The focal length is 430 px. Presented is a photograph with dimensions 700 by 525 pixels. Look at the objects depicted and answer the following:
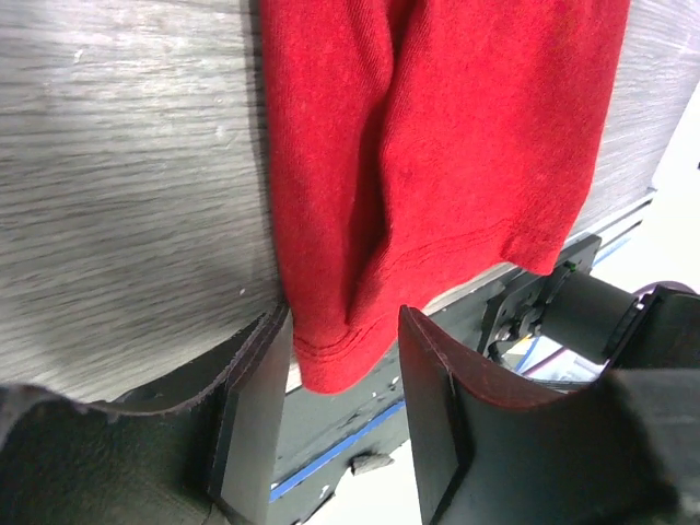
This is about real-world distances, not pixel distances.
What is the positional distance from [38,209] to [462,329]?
0.24m

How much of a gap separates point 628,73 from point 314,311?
0.959ft

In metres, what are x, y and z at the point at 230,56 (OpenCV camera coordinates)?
(-0.029, -0.049, 0.101)

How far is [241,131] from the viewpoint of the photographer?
0.366ft

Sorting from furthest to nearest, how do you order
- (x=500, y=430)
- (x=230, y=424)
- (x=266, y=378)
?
(x=266, y=378) > (x=230, y=424) > (x=500, y=430)

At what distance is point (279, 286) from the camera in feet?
0.48

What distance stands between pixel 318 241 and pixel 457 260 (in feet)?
0.31

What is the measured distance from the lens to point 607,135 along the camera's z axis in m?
0.32

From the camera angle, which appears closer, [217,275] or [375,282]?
[217,275]

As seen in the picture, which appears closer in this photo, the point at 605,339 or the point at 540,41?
the point at 540,41

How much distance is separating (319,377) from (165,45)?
0.12 metres

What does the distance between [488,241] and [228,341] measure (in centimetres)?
15.7

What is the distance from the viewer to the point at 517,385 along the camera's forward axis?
8.0 centimetres

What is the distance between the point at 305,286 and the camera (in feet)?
0.46

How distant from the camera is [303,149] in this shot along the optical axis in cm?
11.4

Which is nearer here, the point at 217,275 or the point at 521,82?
the point at 217,275

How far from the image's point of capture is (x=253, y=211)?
125 millimetres

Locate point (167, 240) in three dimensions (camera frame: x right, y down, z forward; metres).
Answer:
(-0.047, -0.006, 0.111)

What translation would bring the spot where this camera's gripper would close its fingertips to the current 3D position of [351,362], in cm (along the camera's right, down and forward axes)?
(0.4, 1.9, 1.4)

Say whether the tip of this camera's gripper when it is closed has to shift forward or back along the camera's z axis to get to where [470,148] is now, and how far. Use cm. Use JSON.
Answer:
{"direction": "forward", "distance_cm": 2.3}

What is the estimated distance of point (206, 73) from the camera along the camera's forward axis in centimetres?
9.9

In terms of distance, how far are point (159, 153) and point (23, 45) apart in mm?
31

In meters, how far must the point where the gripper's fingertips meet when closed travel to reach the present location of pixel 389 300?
0.03

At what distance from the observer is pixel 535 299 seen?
33.8 cm

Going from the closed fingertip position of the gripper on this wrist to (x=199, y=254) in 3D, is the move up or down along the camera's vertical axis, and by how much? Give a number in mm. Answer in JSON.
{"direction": "up", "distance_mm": 21}

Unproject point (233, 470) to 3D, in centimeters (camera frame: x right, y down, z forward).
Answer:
(-2.2, 3.8, 7.9)

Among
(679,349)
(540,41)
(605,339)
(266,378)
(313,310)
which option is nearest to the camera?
(266,378)
